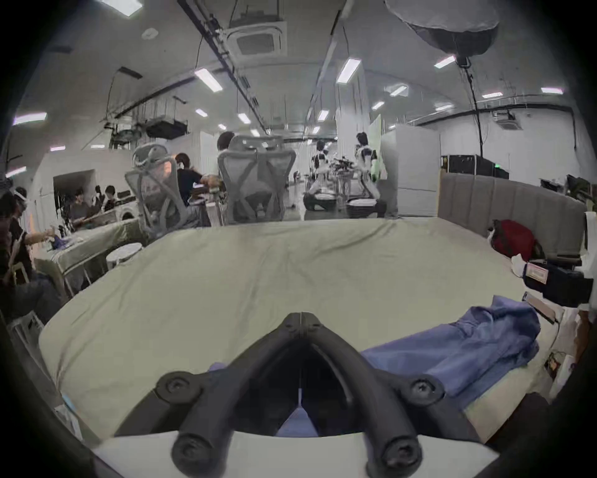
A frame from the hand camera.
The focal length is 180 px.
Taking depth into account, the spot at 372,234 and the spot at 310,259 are 39 cm apart.
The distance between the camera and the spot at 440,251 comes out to 57 cm.
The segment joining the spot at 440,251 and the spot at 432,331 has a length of 47 cm.
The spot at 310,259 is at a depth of 58 cm.
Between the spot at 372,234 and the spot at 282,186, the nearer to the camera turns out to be the spot at 372,234.
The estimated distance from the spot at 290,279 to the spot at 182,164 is 165 cm.
